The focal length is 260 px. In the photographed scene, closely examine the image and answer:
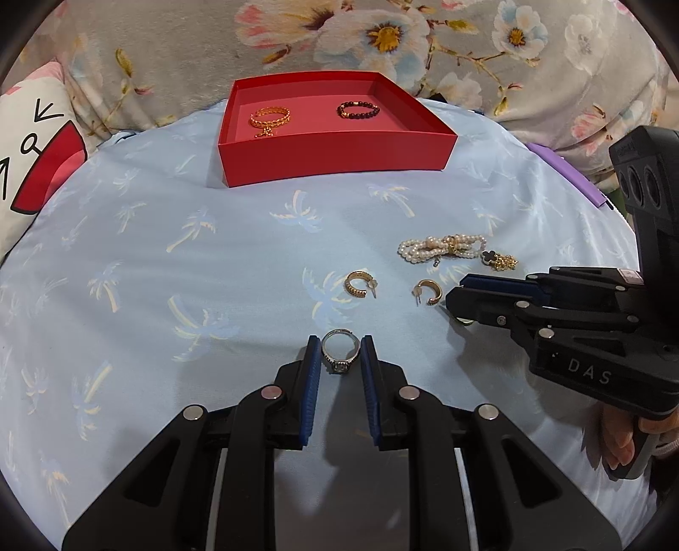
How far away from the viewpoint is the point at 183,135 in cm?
29.0

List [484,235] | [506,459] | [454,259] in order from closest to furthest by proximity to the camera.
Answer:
[506,459] < [454,259] < [484,235]

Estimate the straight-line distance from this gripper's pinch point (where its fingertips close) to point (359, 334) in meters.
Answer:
0.01

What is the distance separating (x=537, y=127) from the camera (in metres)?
0.45

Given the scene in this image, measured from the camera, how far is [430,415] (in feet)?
0.21

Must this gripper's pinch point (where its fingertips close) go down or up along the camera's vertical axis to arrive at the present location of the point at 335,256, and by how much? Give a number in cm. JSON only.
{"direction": "up", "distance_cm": 4.7}

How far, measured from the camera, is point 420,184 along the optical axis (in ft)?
0.81

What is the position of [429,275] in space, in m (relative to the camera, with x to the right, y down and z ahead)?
(0.060, 0.000, 0.170)

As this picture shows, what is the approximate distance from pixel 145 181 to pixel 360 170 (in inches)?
9.60

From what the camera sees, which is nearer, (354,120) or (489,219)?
(489,219)

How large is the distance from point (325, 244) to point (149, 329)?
0.13m

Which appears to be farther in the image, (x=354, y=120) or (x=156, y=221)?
(x=354, y=120)

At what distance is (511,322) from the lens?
0.352ft

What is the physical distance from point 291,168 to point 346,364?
18.3 centimetres

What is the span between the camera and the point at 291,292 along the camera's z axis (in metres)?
0.15

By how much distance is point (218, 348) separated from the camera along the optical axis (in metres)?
0.12

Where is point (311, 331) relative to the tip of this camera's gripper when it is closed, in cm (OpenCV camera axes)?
(-1.5, -0.5, 0.6)

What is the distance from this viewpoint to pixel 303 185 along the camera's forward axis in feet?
0.75

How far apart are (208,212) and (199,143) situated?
164mm

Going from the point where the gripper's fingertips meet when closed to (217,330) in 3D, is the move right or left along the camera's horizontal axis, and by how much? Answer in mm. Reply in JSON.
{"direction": "left", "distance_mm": 67}

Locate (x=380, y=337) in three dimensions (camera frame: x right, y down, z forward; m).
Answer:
(0.022, 0.033, 0.137)

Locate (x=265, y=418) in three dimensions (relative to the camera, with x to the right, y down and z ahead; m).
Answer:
(-0.022, 0.042, 0.066)

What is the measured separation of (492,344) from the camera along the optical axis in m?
0.14

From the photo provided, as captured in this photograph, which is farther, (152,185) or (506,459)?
(152,185)

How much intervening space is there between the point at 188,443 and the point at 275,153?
21.9cm

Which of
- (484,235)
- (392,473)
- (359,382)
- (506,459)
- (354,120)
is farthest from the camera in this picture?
(354,120)

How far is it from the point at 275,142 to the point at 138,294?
0.531 feet
